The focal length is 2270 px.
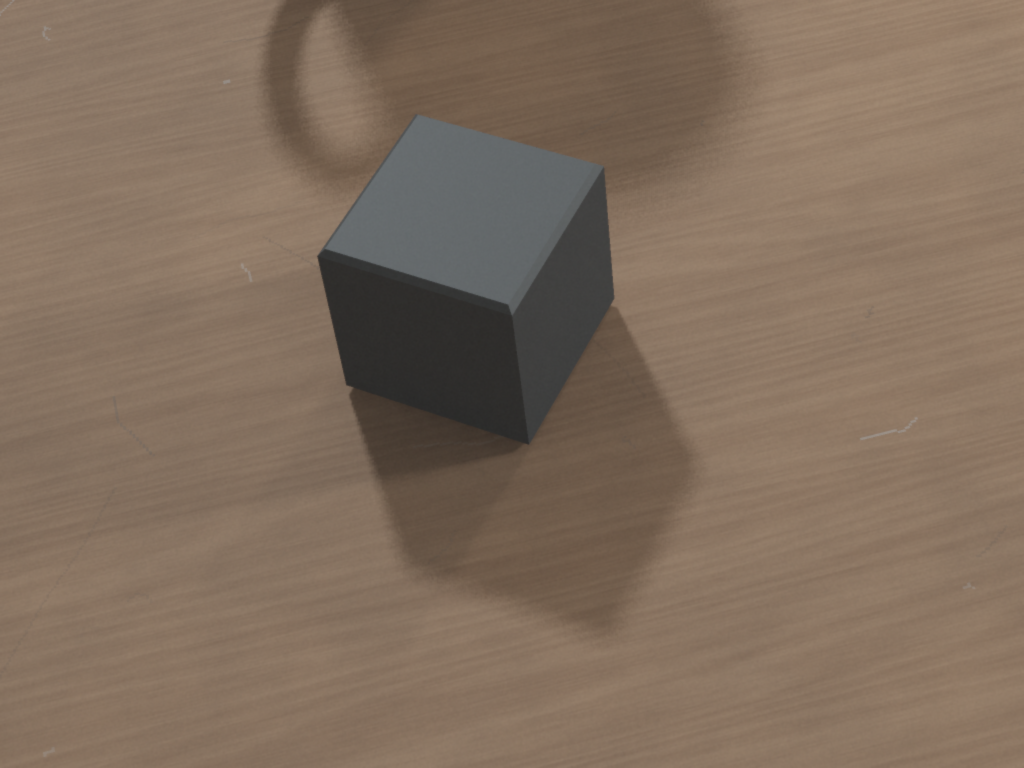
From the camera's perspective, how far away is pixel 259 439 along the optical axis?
0.529m

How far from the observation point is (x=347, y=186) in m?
0.579

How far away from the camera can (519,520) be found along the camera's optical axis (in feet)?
1.665

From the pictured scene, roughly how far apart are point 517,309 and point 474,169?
0.042 metres

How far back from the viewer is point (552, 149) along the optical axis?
0.581m

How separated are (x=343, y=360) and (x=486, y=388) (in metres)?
0.038

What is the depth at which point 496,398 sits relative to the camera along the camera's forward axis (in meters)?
0.511

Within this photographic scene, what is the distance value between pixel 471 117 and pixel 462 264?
0.352ft

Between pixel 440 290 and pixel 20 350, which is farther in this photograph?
pixel 20 350

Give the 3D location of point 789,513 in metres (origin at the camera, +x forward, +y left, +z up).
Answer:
(0.502, -0.061, -0.029)

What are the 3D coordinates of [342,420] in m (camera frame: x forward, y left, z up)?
(0.530, 0.040, -0.009)

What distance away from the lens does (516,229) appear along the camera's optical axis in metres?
0.498

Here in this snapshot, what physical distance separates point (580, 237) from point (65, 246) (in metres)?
0.144

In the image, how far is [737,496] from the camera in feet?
1.662

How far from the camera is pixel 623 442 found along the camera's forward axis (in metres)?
0.519

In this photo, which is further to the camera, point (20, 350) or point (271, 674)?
point (20, 350)

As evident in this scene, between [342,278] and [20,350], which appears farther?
[20,350]
